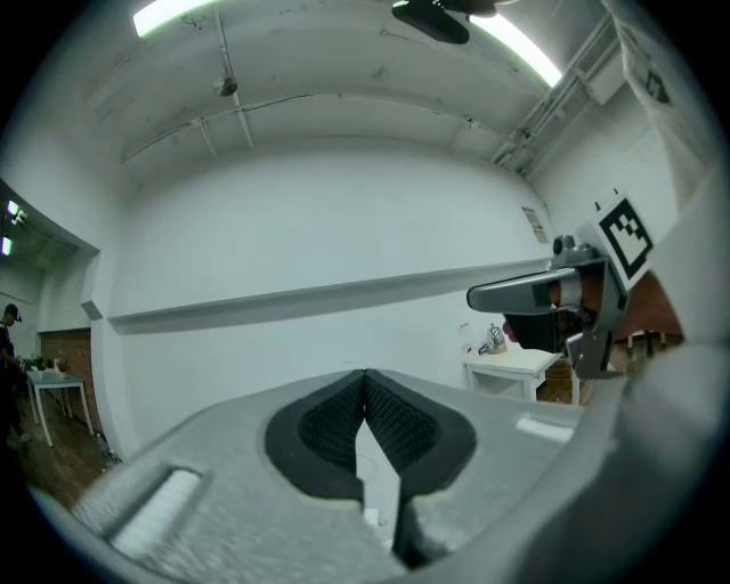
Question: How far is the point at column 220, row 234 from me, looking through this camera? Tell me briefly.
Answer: In camera coordinates, the point at column 220, row 234 has a depth of 1.035 m.

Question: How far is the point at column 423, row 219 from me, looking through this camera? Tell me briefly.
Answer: In camera coordinates, the point at column 423, row 219 has a depth of 1.309 m.

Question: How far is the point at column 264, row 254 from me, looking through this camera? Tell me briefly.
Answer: In camera coordinates, the point at column 264, row 254 has a depth of 1.043 m.

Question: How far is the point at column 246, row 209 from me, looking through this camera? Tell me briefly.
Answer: In camera coordinates, the point at column 246, row 209 has a depth of 1.120 m.

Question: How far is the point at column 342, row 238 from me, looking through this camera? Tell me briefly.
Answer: In camera coordinates, the point at column 342, row 238 has a depth of 1.153 m.

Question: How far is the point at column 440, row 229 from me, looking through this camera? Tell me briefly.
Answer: In camera coordinates, the point at column 440, row 229 has a depth of 1.307 m.

